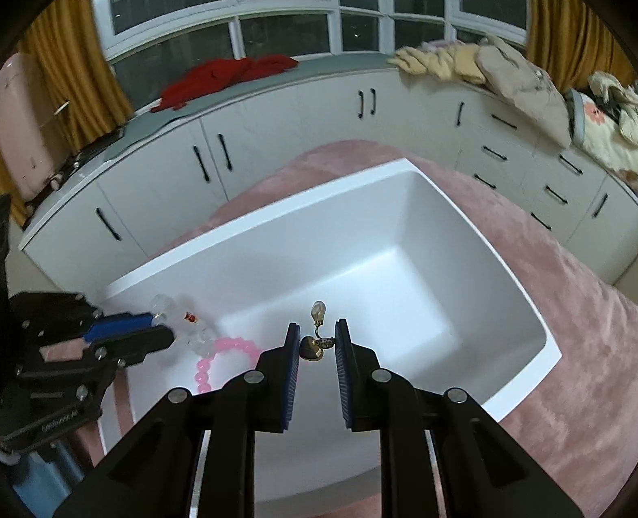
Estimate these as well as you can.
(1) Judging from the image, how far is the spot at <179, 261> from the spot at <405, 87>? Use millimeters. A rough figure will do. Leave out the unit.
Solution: 1332
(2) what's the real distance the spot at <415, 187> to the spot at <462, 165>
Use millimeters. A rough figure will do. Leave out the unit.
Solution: 1188
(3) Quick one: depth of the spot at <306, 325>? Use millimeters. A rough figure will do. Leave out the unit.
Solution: 220
